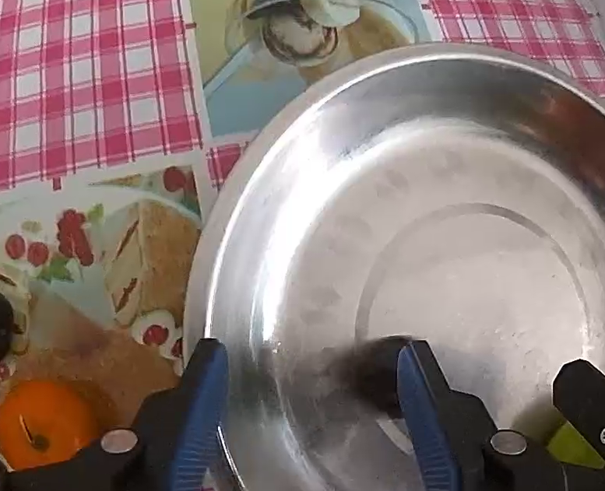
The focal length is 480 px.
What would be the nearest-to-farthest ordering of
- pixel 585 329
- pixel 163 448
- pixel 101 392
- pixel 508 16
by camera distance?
pixel 163 448 < pixel 101 392 < pixel 585 329 < pixel 508 16

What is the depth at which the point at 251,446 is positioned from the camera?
0.146 meters

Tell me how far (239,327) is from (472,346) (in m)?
0.096

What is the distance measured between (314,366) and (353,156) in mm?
83

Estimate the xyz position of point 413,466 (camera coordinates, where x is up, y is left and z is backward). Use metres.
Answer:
(-0.088, -0.043, -0.171)

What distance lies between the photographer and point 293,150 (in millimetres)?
163

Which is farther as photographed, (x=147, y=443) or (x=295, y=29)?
(x=295, y=29)

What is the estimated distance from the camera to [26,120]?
0.178 m

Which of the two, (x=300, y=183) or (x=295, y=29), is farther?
(x=295, y=29)

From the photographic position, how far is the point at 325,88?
0.162m

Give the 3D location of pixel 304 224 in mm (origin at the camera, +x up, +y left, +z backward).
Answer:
(8, -1, -180)

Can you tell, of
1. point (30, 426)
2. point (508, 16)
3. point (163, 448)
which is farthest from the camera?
point (508, 16)

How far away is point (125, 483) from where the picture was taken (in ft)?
0.231

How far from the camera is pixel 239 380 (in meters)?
0.154

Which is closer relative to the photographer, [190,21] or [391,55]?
[391,55]

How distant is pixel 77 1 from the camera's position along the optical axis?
192 millimetres

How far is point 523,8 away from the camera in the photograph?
0.769ft

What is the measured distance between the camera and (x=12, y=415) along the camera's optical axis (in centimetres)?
12.8

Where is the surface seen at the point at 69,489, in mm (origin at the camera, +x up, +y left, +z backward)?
(-40, 37, -64)

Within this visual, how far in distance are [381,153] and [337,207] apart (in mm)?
30

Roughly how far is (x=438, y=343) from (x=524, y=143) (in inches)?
4.01

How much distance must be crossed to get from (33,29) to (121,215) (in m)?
0.108

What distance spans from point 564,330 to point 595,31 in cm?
19.6
